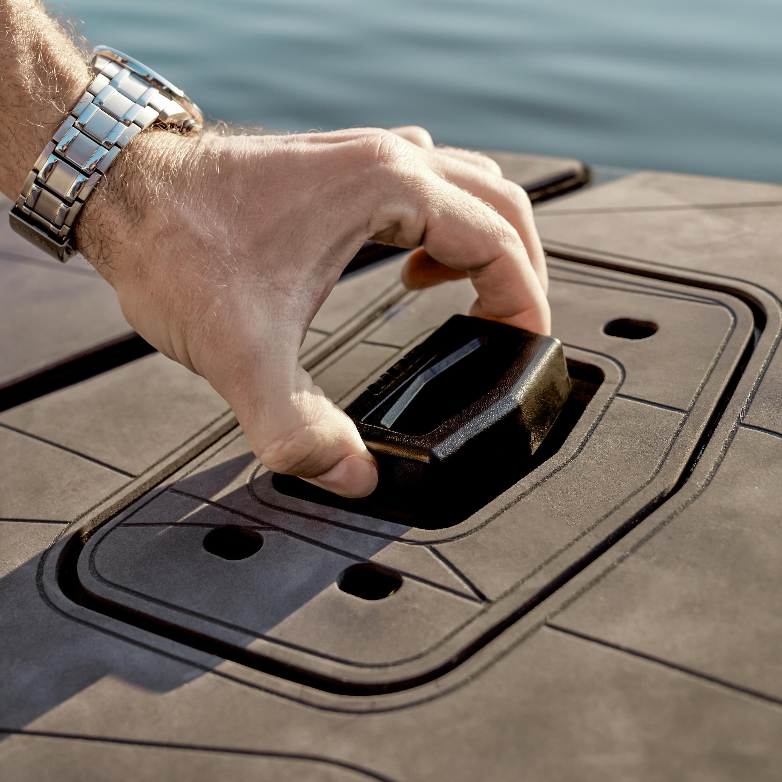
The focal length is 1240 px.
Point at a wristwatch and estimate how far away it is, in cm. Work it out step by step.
Position in the image: (95, 144)
Edges: (23, 235), (154, 71)
Apparent size = sqrt((154 - 23)^2 + (235 - 71)^2) = 210 px
Actual size ≈ 6.5 cm
Depth = focal length * actual size / apparent size = 1240 * 6.5 / 210 = 38.4 cm
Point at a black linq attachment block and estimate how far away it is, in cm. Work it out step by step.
Position in the image: (454, 421)
Edges: (346, 508), (557, 341)
Apparent size = sqrt((557 - 346)^2 + (508 - 341)^2) = 269 px
Actual size ≈ 8.0 cm
Depth = focal length * actual size / apparent size = 1240 * 8.0 / 269 = 36.9 cm
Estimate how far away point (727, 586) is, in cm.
31.6
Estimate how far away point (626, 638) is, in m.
0.31
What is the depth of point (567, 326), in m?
0.43
